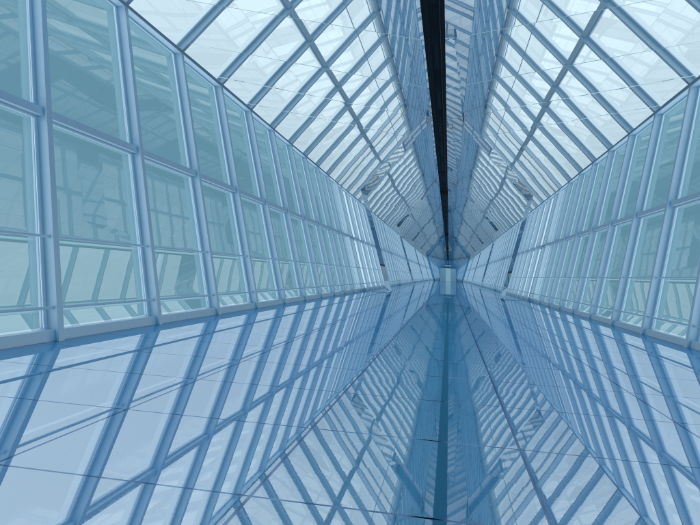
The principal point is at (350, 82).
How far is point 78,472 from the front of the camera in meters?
2.14

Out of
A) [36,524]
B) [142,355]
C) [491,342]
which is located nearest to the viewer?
[36,524]

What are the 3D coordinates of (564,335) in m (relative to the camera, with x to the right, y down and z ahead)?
(3.29, 3.88, 8.87)

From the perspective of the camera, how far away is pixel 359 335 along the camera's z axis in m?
7.30

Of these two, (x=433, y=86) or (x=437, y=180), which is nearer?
(x=433, y=86)

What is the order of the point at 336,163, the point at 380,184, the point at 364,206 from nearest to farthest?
the point at 336,163 < the point at 380,184 < the point at 364,206

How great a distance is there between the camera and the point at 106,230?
36459 mm

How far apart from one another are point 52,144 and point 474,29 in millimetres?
4905

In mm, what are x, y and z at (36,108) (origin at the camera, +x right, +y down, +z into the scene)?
(-3306, 276, 6106)

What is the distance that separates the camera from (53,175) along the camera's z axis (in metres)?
5.98

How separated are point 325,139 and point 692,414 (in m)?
12.5

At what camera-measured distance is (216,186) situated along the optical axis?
11.0 meters

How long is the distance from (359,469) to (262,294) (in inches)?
1004

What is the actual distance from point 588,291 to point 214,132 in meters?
21.9

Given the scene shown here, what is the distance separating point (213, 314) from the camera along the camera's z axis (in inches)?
356

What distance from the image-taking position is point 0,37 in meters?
48.0

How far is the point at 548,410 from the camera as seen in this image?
3607 millimetres

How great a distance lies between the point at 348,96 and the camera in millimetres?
10864

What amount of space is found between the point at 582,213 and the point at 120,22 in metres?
15.1

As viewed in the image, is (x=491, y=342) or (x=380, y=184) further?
(x=380, y=184)

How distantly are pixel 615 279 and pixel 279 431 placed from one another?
80.9ft

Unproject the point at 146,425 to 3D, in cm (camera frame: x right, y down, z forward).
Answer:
(-98, 166, 280)

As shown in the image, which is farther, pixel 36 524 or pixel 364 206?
pixel 364 206
